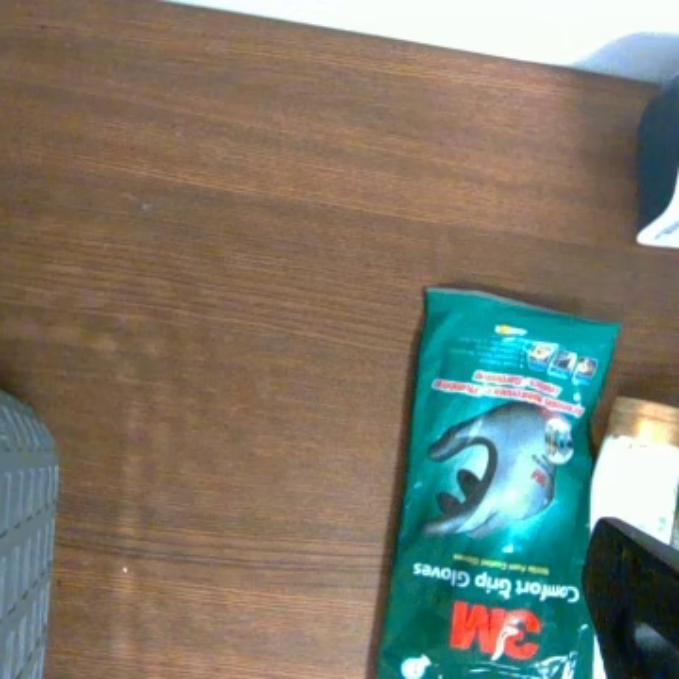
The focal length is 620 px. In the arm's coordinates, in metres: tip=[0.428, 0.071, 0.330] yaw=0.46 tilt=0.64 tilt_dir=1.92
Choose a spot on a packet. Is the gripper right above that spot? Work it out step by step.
Packet: pixel (487, 619)
Going straight down, the gripper lands at: (243, 475)
Gap right in the picture ~ 0.163 m
Gap up in the picture ~ -0.092 m
Picture right, in the arm's axes = (cos(yaw), sin(yaw)) = (cos(0.46), sin(0.46)) = (0.896, 0.444)
Picture up, in the arm's axes = (-sin(yaw), cos(yaw)) = (-0.444, 0.896)
Move = gap right * picture right + gap up * picture up = 0.163 * (0.896, 0.444) + (-0.092) * (-0.444, 0.896) = (0.187, -0.010) m
New position = tip + move = (0.428, 0.071) + (0.187, -0.010) = (0.615, 0.061) m
Length of the move = sqrt(0.187**2 + (-0.010)**2) = 0.187 m
Lined up (within 0.02 m)? 0.187 >= 0.02, so no
